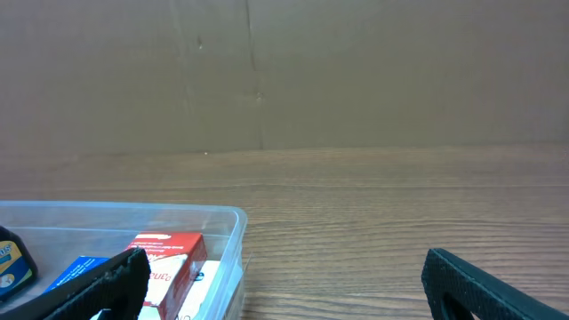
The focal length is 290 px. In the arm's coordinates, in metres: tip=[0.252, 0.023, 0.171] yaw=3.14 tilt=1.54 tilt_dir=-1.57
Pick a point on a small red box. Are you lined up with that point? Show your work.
Small red box: pixel (176, 254)
Where the gripper would land if lowered vertically: below the image
Gap right in the image: about -0.104 m
Gap up in the image: about 0.125 m
Image right, in the arm's axes = (cos(yaw), sin(yaw)) = (cos(3.14), sin(3.14)) = (-1.000, 0.002)
Image up, in the arm's axes = (-sin(yaw), cos(yaw)) = (-0.002, -1.000)
Move = gap right * image right + gap up * image up = -0.104 * (-1.000, 0.002) + 0.125 * (-0.002, -1.000) = (0.104, -0.125) m
Target = tip + move = (0.252, 0.023) + (0.104, -0.125) = (0.356, -0.102) m
Length of the move = sqrt(0.104^2 + (-0.125)^2) = 0.163 m
Lined up (within 0.02 m)? 0.163 >= 0.02, so no
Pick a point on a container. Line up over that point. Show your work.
Container: pixel (66, 229)
Where the gripper would land if lowered vertically: below the image
Gap right in the image: about -0.249 m
Gap up in the image: about 0.180 m
Image right, in the arm's axes = (cos(yaw), sin(yaw)) = (cos(3.14), sin(3.14)) = (-1.000, 0.002)
Image up, in the arm's axes = (-sin(yaw), cos(yaw)) = (-0.002, -1.000)
Move = gap right * image right + gap up * image up = -0.249 * (-1.000, 0.002) + 0.180 * (-0.002, -1.000) = (0.249, -0.180) m
Target = tip + move = (0.252, 0.023) + (0.249, -0.180) = (0.501, -0.157) m
Length of the move = sqrt(0.249^2 + (-0.180)^2) = 0.307 m
Lined up to begin with (within 0.02 m)? 0.307 >= 0.02, so no
